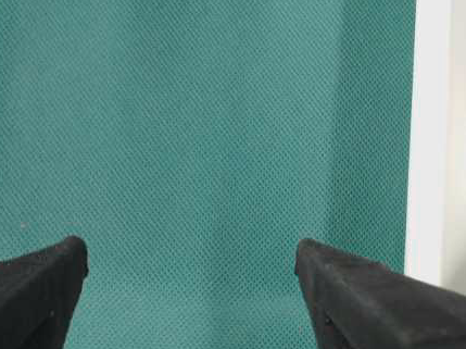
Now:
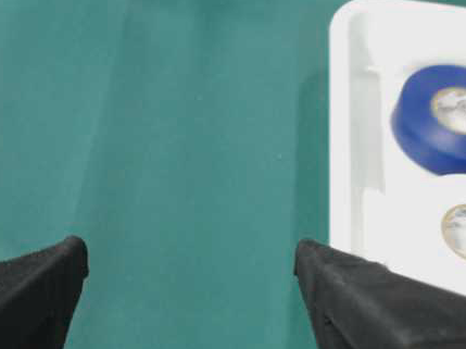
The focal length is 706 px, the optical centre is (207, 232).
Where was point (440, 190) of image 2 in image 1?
out of view
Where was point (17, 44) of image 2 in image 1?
out of view
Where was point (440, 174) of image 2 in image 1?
out of view
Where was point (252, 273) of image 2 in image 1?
[270, 202]
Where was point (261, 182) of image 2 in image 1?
[287, 35]
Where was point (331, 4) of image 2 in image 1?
out of view
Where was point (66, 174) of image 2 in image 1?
out of view
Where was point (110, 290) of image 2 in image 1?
[49, 238]
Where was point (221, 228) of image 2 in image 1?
[222, 123]
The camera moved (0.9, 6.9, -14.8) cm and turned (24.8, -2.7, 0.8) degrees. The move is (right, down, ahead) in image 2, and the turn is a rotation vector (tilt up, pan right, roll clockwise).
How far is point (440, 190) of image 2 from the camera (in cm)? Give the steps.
In image 1: out of view, so can't triangulate
Estimated depth ≈ 37.8 cm
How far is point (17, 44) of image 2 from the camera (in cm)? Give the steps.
In image 1: out of view, so can't triangulate
Estimated depth ≈ 43.8 cm
